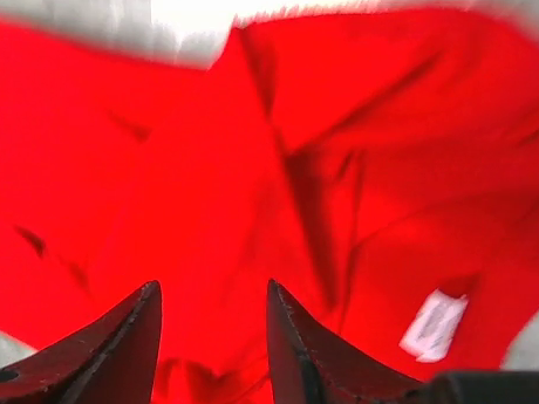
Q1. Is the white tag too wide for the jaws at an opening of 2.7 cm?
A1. no

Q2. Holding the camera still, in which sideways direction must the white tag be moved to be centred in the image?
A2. left

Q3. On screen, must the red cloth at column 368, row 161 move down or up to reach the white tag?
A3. down

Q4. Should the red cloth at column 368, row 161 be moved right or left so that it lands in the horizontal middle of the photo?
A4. left

